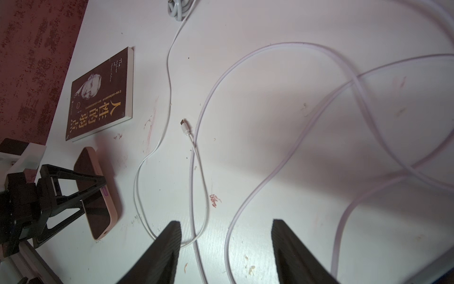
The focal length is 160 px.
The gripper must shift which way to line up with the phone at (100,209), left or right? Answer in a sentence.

With respect to the fingers, the phone at (100,209) is located on the left.

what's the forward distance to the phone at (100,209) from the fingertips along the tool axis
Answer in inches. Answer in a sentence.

The remaining forward travel before the fingers are even with the phone at (100,209) is 5.2 inches.

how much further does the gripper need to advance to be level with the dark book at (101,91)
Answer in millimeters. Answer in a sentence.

Depth-wise, along the approach, the dark book at (101,91) lies in front of the fingers by 289 millimeters.

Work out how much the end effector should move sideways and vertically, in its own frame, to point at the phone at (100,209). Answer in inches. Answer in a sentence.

In the tool frame, pointing the fingers straight at the phone at (100,209) calls for a shift of 8.5 inches to the left and 5.3 inches down.

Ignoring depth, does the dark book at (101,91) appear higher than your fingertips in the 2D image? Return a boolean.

True.

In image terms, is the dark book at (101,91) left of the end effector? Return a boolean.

True

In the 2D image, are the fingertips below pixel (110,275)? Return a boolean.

False.

